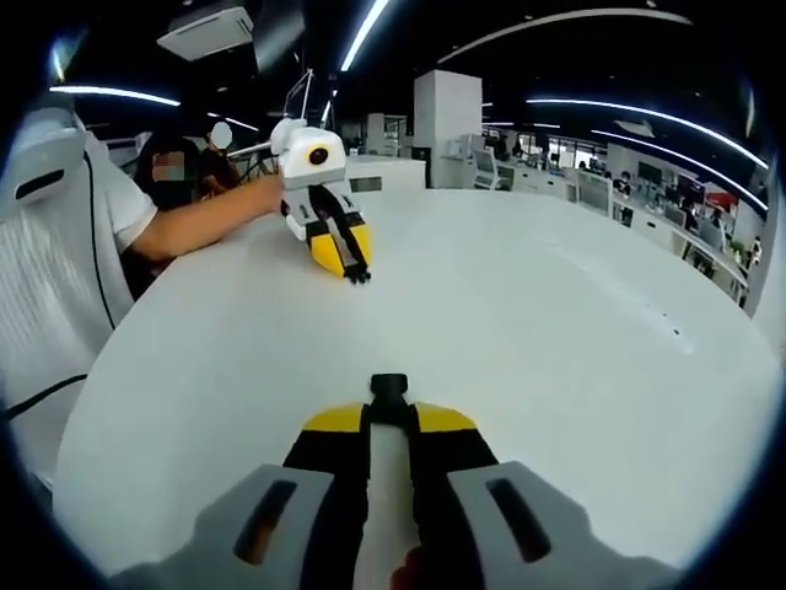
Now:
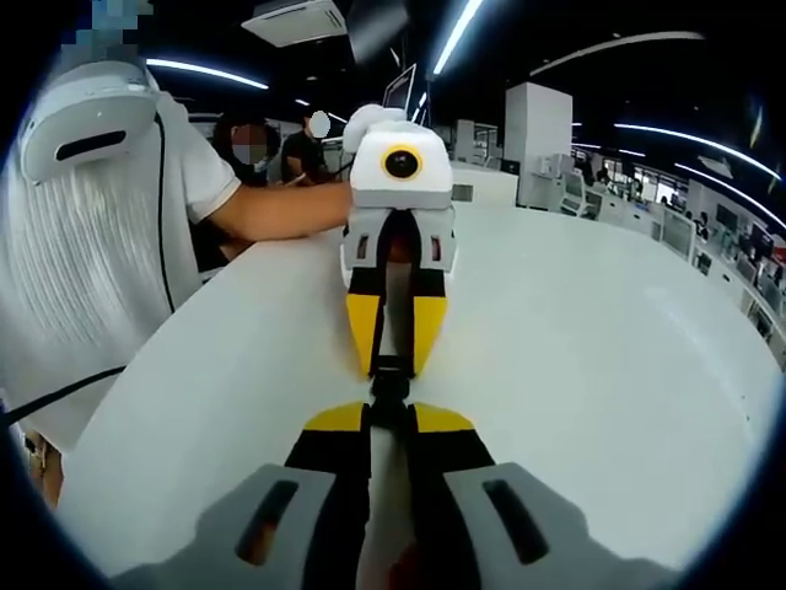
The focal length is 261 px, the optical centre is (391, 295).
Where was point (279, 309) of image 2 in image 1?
[194, 304]
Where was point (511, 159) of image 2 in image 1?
[421, 145]
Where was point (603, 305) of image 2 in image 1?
[479, 256]
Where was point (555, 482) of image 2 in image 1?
[411, 396]
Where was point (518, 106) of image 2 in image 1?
[427, 94]
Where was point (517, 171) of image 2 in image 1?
[428, 156]
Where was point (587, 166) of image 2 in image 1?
[501, 143]
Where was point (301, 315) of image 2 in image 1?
[210, 305]
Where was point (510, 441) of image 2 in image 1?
[365, 366]
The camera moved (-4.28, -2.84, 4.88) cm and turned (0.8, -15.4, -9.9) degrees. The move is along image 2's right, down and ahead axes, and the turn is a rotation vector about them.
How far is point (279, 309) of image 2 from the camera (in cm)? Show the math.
In image 1: (194, 304)
Lens distortion: too large to triangulate
Estimated depth: about 20.9 cm
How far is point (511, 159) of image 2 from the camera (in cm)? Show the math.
In image 1: (421, 145)
Lens distortion: too large to triangulate
Estimated depth: about 404.6 cm
